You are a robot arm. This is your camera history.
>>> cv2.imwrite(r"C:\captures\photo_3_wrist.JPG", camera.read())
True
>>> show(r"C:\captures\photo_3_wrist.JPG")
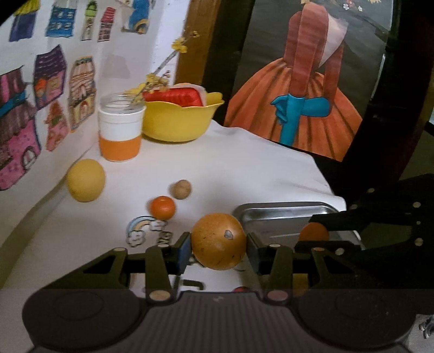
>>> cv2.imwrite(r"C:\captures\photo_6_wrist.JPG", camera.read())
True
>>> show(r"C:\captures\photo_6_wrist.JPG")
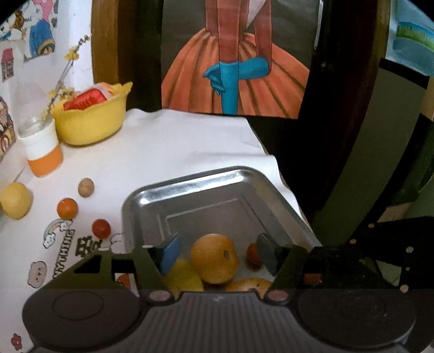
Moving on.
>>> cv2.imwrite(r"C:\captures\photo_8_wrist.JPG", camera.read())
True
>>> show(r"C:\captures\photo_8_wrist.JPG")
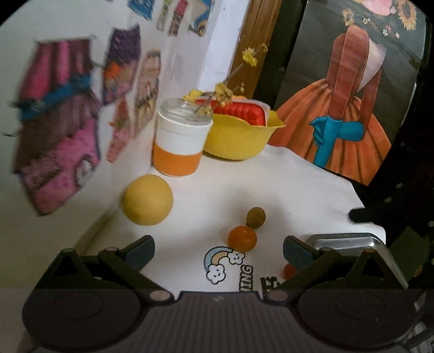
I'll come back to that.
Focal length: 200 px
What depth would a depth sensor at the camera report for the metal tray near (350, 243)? It's roughly 0.276 meters from the lens.
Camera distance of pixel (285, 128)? That's 0.745 meters.
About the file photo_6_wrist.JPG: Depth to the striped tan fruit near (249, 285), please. About 0.151 meters.
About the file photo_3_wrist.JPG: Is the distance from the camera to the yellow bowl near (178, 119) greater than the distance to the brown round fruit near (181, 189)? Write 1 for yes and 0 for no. 1
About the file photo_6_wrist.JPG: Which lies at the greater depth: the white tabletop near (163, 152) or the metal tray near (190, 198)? The white tabletop is further away.
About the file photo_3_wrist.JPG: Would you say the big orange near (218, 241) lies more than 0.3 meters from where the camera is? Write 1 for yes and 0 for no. 0
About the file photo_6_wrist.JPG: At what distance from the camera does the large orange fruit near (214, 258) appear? Somewhere near 0.162 meters.
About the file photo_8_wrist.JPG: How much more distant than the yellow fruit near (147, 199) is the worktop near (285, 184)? Approximately 0.193 meters.
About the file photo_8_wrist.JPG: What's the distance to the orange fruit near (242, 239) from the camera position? I'd estimate 0.222 meters.
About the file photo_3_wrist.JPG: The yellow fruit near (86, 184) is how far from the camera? About 0.218 meters from the camera.
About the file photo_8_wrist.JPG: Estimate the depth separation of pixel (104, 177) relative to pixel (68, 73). 0.083 meters behind.
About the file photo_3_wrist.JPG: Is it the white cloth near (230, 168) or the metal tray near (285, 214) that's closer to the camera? The metal tray is nearer.
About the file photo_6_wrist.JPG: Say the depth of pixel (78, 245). The camera is 0.199 meters from pixel (78, 245).
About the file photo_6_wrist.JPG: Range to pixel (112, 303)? Somewhere near 0.050 meters.
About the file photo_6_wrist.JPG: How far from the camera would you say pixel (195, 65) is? The camera is 0.649 meters from pixel (195, 65).
